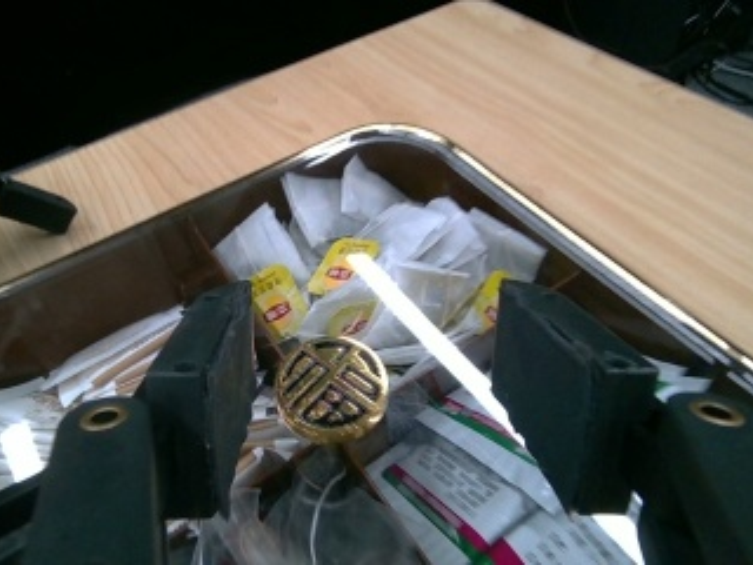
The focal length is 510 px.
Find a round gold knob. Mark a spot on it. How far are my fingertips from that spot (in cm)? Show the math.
Where the fingertips would meet: pixel (371, 312), depth ~ 11.2 cm
Round gold knob: pixel (335, 389), depth ~ 14.8 cm
Ahead = object depth - fingertip depth = 14.8 - 11.2 = 3.6 cm
Right of the fingertips ~ -0.8 cm
Down from the fingertips ~ 2.4 cm
Distance = sqrt(ahead**2 + right**2 + down**2) = sqrt(3.6**2 + (-0.8)**2 + 2.4**2) = 4.4 cm
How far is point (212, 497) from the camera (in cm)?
7.4
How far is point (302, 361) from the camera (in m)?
0.15
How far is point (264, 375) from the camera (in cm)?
19.4
